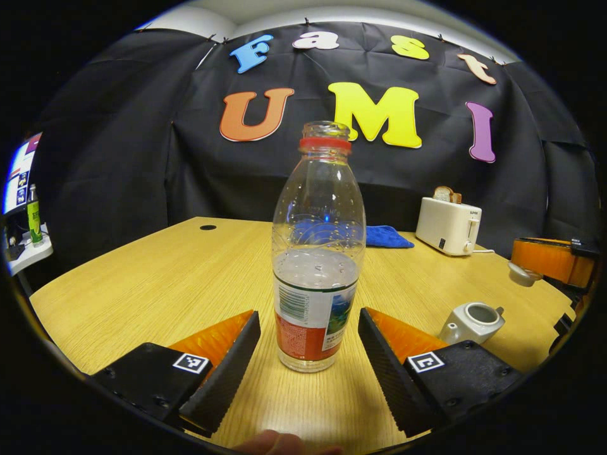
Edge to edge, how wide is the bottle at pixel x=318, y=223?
5.2 cm
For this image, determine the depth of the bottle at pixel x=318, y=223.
10.1 cm
